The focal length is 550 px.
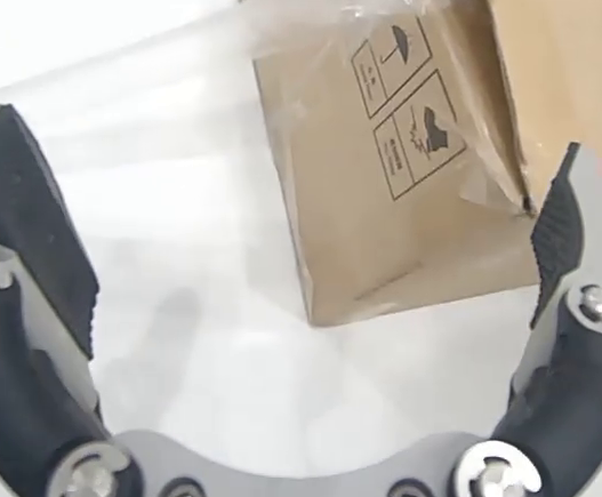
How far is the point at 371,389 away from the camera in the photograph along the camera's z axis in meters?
0.32

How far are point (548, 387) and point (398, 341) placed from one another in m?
0.26

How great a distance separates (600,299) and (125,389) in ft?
0.74

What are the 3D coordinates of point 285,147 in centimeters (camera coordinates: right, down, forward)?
(-0.9, -5.8, 31.2)

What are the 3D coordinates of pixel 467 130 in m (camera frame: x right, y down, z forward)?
(0.057, -0.040, 0.184)

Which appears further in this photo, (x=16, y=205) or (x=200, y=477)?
(x=16, y=205)

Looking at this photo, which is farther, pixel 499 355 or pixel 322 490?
pixel 499 355

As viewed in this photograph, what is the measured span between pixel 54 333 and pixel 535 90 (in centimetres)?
16.2

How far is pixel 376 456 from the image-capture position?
303mm

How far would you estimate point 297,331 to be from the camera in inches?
12.16

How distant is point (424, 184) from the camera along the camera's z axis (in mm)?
209

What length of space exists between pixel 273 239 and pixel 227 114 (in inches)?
3.27

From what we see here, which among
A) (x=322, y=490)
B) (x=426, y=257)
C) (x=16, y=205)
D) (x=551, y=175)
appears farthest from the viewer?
(x=426, y=257)

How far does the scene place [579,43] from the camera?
19.6 centimetres

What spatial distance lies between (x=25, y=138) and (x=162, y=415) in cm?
19.3

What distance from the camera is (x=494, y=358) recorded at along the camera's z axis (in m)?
0.35

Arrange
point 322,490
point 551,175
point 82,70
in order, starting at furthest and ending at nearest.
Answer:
point 82,70 > point 551,175 > point 322,490

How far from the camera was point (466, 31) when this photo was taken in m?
0.19

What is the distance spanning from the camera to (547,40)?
0.19 meters

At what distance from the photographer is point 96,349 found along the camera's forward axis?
26.7 centimetres

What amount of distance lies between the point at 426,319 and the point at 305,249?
0.304 ft

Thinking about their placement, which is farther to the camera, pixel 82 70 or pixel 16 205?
pixel 82 70

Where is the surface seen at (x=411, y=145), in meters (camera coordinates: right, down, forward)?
(0.044, -0.040, 0.211)
